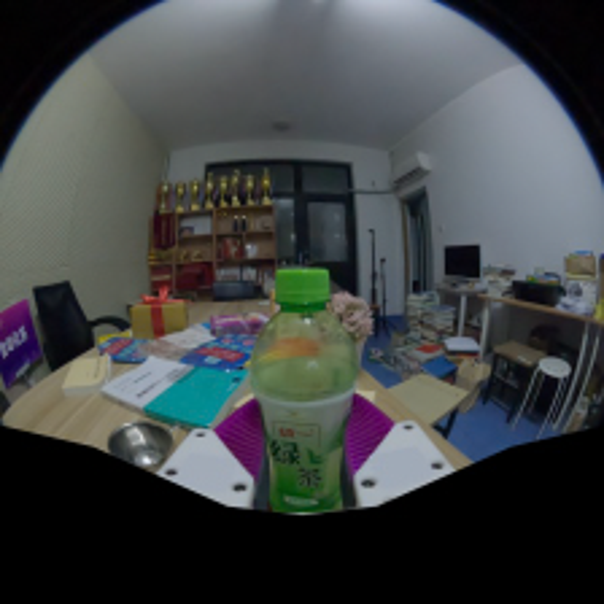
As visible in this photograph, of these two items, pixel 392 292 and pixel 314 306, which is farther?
pixel 392 292

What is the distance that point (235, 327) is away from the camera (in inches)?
29.10

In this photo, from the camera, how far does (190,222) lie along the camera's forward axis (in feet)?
9.482

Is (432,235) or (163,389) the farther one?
(432,235)

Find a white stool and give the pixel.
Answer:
(548,373)

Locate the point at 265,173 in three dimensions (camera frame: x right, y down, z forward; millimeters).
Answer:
(-529, -1768, 2923)

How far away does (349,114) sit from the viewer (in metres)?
2.359

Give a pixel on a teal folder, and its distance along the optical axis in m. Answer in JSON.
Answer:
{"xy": [195, 397], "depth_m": 0.330}

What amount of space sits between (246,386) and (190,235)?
3.004m

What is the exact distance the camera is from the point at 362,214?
3.556 meters

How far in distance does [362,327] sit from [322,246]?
10.574 ft

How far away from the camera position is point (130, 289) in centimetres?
220.8

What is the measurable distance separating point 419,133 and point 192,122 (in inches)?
123.39

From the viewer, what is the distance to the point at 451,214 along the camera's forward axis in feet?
7.429

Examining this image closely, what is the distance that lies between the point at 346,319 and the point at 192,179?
357.2cm

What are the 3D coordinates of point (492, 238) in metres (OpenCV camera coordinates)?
(1.837, -0.604, 1.663)

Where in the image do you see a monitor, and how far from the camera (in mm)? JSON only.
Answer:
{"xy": [462, 262], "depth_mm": 2158}

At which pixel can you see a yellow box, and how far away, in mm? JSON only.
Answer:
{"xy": [160, 316], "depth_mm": 653}

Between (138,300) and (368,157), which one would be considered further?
(368,157)

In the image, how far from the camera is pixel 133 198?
2.041 m

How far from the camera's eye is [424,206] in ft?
10.024

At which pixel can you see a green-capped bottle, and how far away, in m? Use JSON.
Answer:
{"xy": [303, 400], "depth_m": 0.094}
